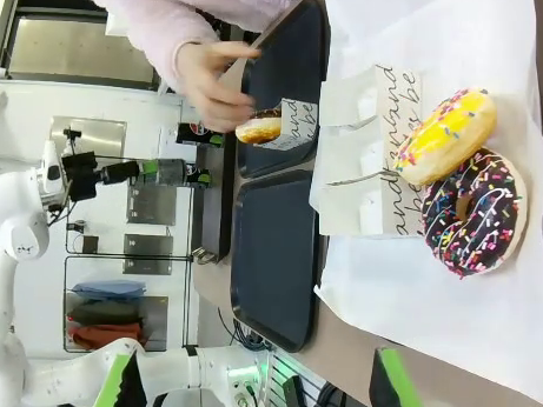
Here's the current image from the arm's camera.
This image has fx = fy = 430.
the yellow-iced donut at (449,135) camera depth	10.0 in
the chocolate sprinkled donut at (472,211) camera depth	10.6 in
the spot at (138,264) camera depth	146.6 in
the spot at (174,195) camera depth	151.2 in
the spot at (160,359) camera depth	38.1 in
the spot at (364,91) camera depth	15.7 in
